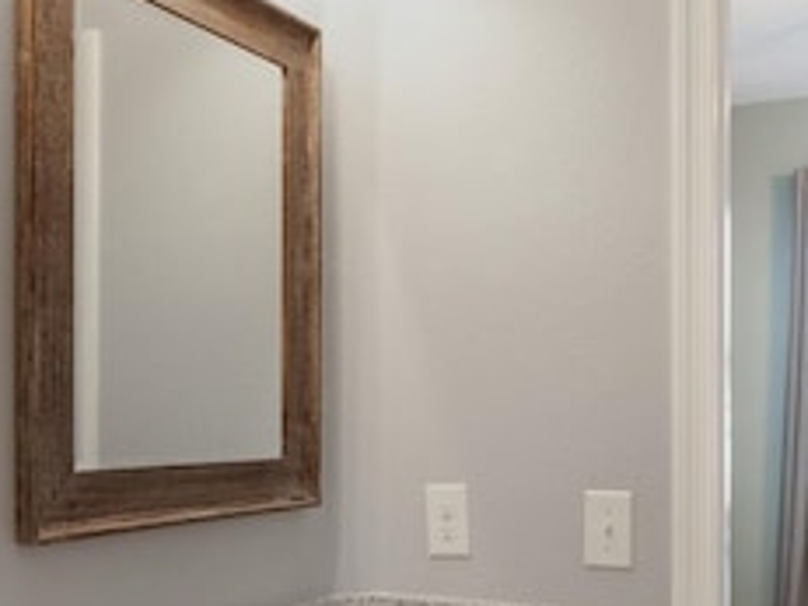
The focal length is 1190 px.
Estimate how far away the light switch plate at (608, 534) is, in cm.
185.4
